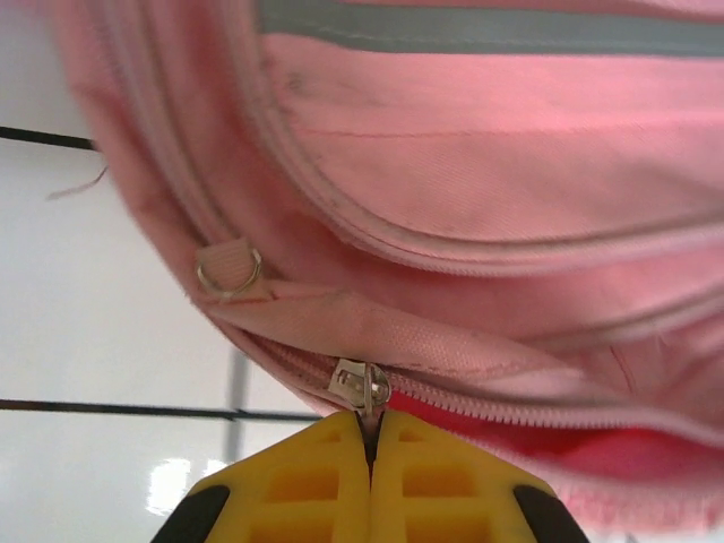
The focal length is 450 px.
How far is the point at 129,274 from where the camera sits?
170 millimetres

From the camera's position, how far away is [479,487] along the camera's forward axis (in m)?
0.064

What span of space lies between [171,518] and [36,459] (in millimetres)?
158

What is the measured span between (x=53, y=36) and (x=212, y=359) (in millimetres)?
124

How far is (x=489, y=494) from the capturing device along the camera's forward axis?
0.202 ft

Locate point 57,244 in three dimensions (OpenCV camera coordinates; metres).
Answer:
(-0.112, -0.011, 0.164)

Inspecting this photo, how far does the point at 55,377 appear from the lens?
16.9 cm

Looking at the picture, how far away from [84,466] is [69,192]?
10.6 cm

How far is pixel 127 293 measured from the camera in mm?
170

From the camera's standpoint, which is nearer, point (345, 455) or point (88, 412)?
point (345, 455)

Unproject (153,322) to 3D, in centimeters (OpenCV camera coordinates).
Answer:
(-8.0, 1.9, 17.3)

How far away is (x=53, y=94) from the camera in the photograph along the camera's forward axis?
159mm

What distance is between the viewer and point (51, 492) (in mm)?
173

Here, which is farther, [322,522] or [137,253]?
[137,253]

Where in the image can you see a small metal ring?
(230, 272)

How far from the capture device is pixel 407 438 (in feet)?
0.261

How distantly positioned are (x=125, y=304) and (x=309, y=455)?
129mm

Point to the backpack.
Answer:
[487, 192]
